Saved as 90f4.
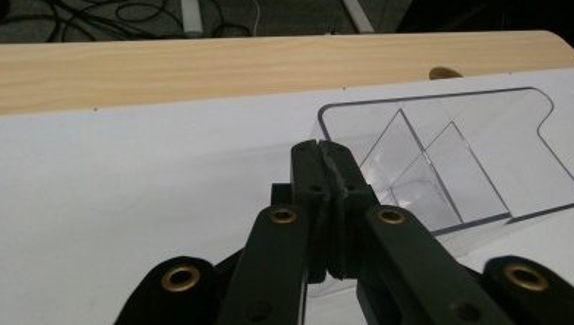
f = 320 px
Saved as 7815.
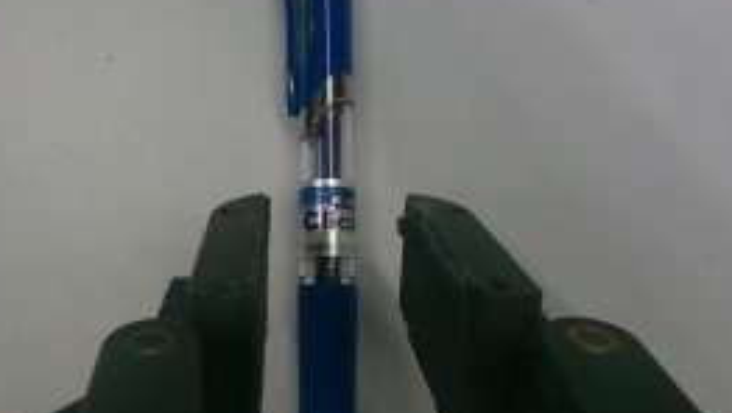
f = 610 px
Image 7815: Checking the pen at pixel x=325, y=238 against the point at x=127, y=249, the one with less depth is the pen at pixel x=325, y=238.
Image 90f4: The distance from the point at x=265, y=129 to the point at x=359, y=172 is 16.3 cm.
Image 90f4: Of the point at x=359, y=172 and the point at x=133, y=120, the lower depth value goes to the point at x=359, y=172.
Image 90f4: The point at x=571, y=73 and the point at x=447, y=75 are 15.2 cm apart.
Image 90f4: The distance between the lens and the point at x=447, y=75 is 35.7 cm.
